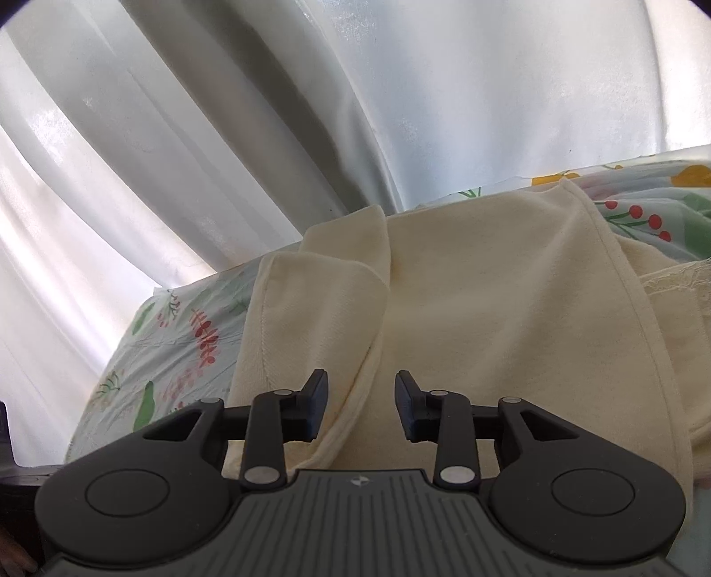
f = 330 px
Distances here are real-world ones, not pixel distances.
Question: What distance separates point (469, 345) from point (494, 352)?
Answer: The vector from point (469, 345) to point (494, 352) has a length of 18 millimeters.

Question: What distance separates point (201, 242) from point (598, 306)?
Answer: The vector from point (201, 242) to point (598, 306) has a length of 500 millimeters.

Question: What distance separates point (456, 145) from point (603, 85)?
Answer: The vector from point (456, 145) to point (603, 85) has a length of 180 millimeters.

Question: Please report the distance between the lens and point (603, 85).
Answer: From where the picture was taken, point (603, 85) is about 205 millimeters away.

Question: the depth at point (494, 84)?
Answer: Along the camera's viewing axis, point (494, 84) is 248 millimeters out.

